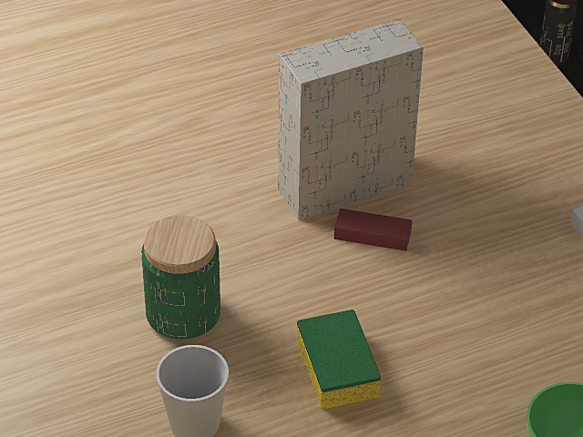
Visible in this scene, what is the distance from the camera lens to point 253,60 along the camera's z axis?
2.324 meters

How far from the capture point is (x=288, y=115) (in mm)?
2025

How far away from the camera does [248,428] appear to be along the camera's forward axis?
1.883 meters

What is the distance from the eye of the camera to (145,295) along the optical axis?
1956 millimetres

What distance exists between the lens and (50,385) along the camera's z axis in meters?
1.922

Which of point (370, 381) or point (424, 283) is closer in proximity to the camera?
point (370, 381)

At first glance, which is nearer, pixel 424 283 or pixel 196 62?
pixel 424 283

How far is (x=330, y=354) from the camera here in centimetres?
191.1

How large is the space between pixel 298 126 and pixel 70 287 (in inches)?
13.05

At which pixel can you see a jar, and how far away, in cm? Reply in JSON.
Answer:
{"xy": [181, 277], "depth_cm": 189.3}

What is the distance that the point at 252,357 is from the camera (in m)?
1.955

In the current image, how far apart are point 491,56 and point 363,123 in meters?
0.363

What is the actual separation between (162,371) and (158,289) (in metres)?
0.114

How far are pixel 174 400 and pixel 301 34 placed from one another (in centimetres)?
73.0

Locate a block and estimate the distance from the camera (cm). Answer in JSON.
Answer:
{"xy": [373, 229], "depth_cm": 207.1}

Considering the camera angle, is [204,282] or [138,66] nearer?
[204,282]

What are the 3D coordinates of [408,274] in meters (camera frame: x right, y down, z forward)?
(0.140, 0.067, 2.048)

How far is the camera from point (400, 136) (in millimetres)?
2087

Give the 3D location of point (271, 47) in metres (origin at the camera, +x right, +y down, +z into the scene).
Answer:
(-0.028, -0.234, 2.343)
